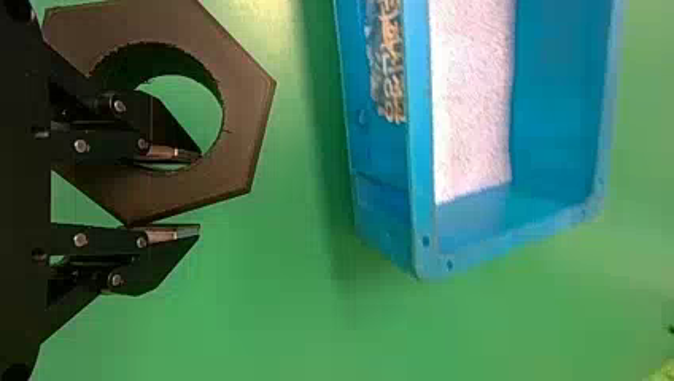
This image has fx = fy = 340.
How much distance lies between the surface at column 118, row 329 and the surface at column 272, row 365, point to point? 14.4 cm.
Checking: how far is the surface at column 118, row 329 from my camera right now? 27.5 cm.
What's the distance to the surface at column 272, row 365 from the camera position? 34.1 cm.
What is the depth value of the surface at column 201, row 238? 28.9 cm.
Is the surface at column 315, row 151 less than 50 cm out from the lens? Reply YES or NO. YES.
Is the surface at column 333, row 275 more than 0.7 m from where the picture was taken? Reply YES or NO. NO.
